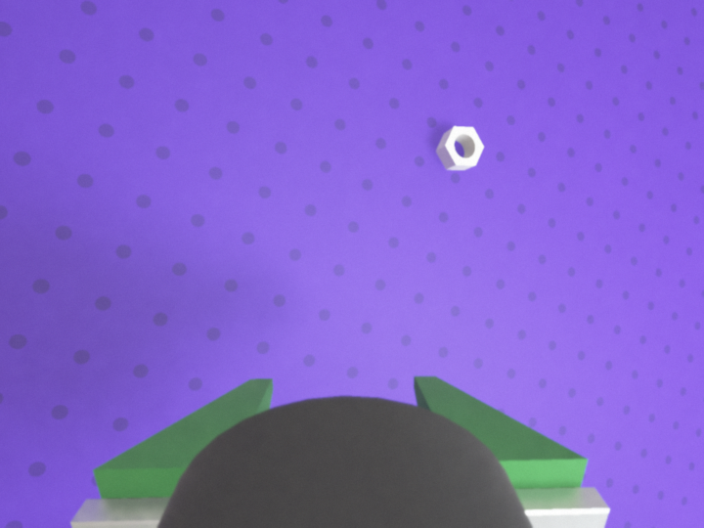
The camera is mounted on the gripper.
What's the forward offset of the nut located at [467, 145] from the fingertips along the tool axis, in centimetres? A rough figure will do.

10 centimetres ahead.

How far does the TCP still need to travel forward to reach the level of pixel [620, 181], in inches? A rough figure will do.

I'd say 5 inches.

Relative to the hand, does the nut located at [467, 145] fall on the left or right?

Right.

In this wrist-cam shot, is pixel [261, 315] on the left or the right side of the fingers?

Left, as far as I can tell.

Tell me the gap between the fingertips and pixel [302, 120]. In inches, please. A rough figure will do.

approx 5 inches

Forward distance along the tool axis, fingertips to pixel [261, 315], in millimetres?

49 millimetres.

